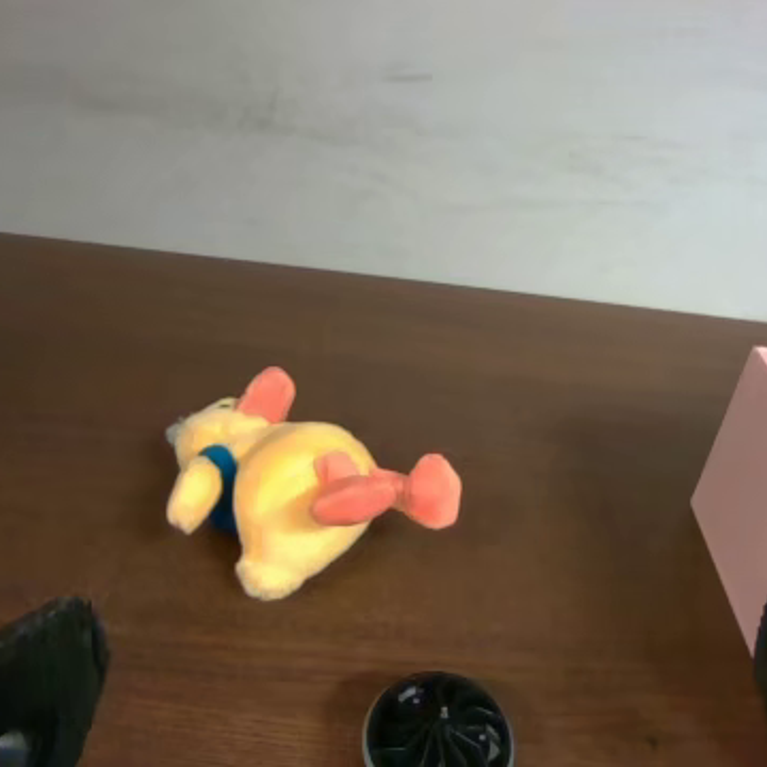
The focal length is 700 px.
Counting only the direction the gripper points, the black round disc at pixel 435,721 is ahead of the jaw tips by 9.4 cm.
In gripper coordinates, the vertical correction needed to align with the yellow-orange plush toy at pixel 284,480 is 9.4 cm down.
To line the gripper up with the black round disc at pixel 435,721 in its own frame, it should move 0.3 cm to the right and 13.9 cm down.
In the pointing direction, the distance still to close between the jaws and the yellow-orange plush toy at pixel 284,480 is 17.6 cm.
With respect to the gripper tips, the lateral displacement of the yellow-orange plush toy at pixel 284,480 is 6.1 cm to the left.
